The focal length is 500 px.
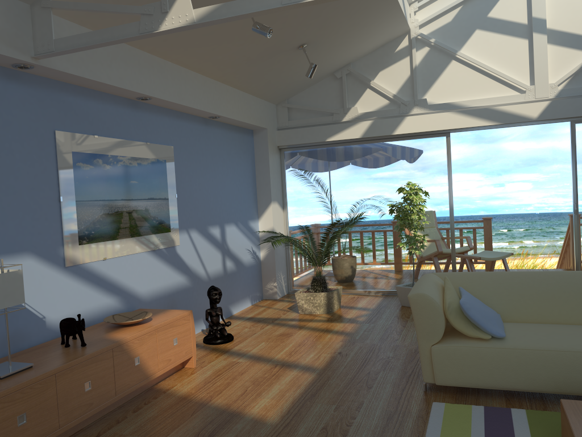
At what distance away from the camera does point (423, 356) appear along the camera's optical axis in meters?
3.22

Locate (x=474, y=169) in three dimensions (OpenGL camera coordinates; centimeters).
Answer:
(440, 117, -1210)

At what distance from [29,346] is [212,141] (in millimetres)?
2937

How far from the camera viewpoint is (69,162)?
140 inches

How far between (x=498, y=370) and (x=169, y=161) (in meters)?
3.25

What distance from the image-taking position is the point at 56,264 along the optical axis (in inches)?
134

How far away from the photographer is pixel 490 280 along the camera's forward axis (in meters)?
3.71

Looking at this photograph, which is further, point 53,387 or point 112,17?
point 112,17

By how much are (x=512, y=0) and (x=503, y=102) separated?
1156 mm

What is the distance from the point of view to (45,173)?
335 centimetres

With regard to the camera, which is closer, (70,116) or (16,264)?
(16,264)

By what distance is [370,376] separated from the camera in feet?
11.7

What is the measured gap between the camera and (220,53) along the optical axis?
4675 mm

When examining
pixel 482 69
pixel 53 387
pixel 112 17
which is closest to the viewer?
pixel 53 387

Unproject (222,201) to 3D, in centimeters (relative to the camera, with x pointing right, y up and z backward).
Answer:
(-77, 19, -566)

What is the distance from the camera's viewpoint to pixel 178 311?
3963mm

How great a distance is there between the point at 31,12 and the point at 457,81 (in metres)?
4.62

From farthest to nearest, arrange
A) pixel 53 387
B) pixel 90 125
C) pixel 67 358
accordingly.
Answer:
pixel 90 125 > pixel 67 358 > pixel 53 387

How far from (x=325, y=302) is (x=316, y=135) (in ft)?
7.29

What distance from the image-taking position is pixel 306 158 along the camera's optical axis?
6719 millimetres

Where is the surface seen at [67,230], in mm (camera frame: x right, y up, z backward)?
(-1553, -81, -3509)

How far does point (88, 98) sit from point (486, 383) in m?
3.37

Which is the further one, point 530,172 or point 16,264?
point 530,172
